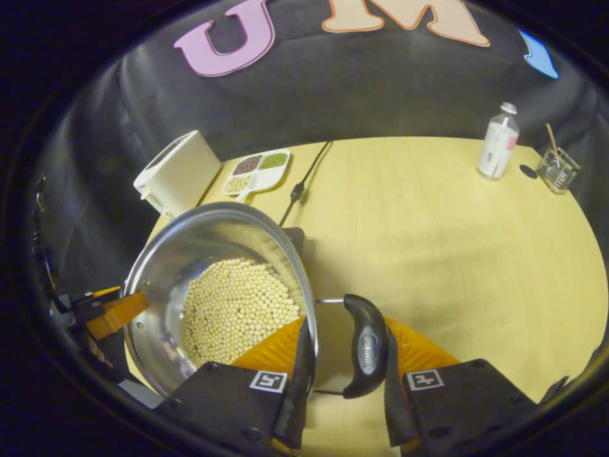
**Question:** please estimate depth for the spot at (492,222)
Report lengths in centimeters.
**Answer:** 24.7 centimetres

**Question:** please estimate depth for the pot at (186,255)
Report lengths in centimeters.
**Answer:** 25.0 centimetres

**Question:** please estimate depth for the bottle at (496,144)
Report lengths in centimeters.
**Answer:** 22.7 centimetres

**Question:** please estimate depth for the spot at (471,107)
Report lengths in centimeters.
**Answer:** 30.1 centimetres

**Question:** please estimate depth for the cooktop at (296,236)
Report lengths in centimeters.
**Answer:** 28.3 centimetres

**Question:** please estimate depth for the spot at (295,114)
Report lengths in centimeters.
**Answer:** 43.9 centimetres

